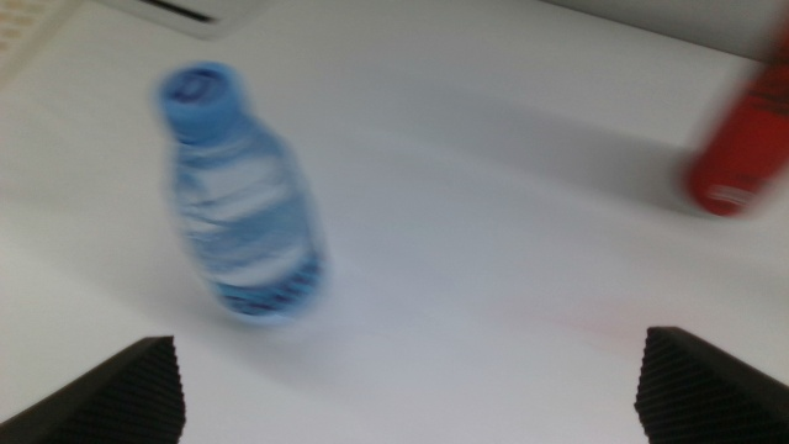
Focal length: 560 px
### What's the fingertip-to-target distance if the target is the red can at [740, 148], in cm?
29.6 cm

